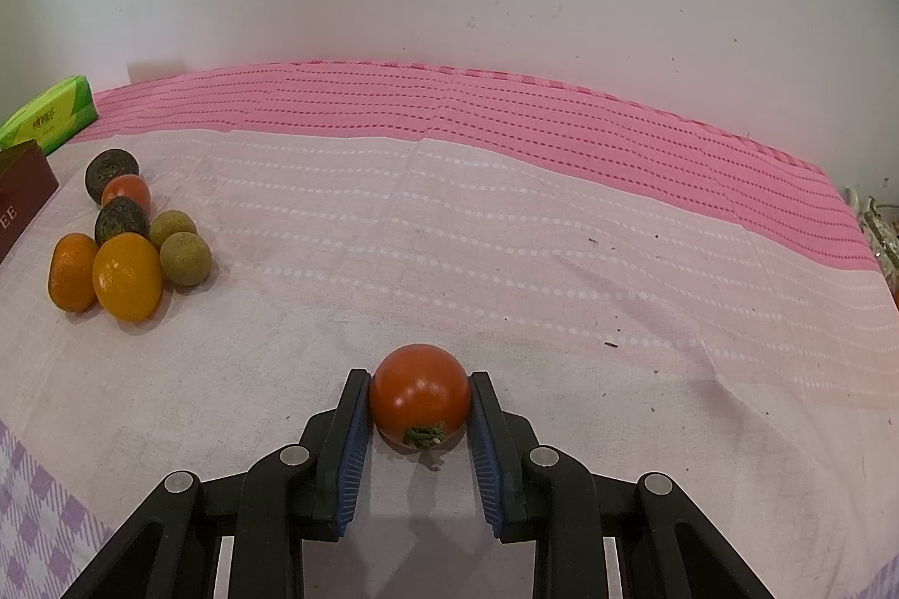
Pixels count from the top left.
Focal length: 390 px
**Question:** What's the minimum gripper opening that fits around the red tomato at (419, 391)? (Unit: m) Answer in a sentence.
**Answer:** I'd estimate 0.029 meters.

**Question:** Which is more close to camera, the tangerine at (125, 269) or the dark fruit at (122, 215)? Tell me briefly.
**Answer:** The tangerine.

